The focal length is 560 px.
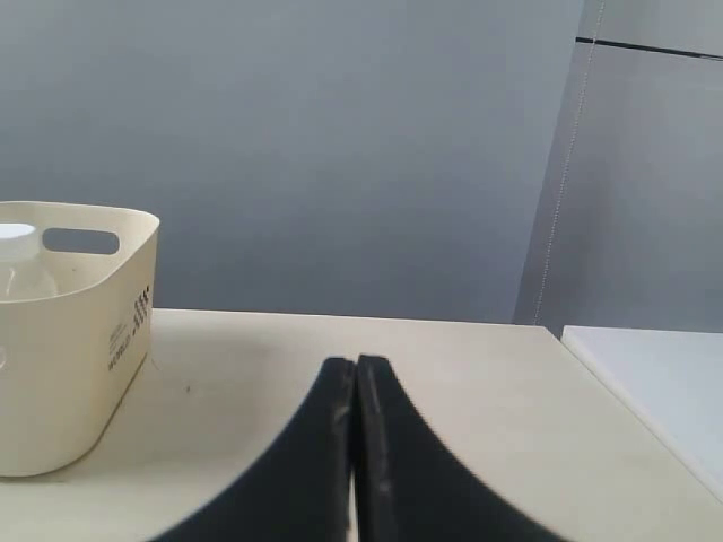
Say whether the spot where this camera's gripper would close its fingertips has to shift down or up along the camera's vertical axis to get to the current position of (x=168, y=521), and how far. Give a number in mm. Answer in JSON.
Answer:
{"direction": "down", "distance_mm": 149}

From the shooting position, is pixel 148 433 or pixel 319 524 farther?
pixel 148 433

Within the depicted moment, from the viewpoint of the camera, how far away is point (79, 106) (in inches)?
31.34

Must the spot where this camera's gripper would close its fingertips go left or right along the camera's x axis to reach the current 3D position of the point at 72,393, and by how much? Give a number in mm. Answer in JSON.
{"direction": "left", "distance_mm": 203}

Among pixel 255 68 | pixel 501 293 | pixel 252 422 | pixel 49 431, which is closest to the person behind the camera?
pixel 49 431

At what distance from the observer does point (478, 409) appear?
1.730 ft

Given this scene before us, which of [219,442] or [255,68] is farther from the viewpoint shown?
[255,68]

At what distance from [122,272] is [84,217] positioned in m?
0.201

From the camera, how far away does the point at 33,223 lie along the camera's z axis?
58.6 cm

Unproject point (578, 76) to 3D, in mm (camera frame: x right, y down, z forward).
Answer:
(353, -276, 903)

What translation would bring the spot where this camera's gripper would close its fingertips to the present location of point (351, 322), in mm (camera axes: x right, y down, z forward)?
(-9, 59, 553)

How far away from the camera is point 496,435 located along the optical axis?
0.493 meters

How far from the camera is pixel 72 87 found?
0.787 m

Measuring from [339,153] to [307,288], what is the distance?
23.0 cm

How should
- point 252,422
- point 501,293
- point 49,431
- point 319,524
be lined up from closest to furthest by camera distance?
point 319,524 → point 49,431 → point 252,422 → point 501,293

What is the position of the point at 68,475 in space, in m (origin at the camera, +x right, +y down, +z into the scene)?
(-0.208, 0.163, 0.402)

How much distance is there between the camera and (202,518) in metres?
0.063

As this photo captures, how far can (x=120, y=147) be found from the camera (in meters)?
0.819

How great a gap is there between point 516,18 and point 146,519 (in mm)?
776

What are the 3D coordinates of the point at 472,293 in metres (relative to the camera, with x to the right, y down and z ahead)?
(0.194, 0.078, 0.957)

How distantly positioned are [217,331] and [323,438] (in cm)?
56.3

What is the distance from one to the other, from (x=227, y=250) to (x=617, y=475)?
625mm

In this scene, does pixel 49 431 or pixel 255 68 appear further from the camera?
pixel 255 68

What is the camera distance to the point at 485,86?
84.5 cm

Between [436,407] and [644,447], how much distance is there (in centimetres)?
18.3

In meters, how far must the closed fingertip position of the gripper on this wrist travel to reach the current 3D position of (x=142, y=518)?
0.325

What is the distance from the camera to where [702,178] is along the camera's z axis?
0.988 m
